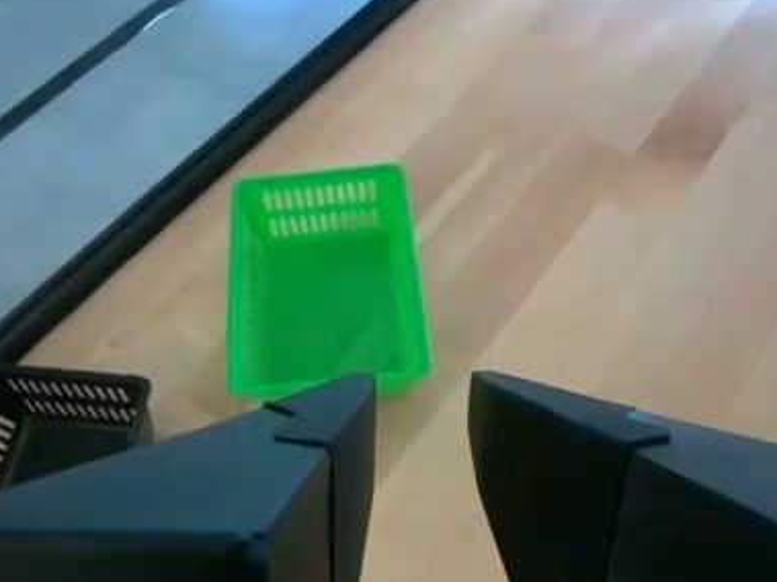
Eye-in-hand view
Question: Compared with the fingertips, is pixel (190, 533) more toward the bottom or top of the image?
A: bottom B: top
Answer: A

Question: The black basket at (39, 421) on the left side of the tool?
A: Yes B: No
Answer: A

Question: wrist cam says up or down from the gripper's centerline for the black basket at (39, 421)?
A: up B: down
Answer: B

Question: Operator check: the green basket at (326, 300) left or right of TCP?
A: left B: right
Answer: A

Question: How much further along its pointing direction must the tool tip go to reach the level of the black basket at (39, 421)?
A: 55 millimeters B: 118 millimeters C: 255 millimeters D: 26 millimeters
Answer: C

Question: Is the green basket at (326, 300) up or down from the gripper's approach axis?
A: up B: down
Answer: B

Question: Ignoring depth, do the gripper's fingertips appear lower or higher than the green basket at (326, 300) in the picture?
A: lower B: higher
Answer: A

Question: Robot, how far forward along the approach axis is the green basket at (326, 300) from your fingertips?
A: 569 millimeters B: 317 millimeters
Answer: B

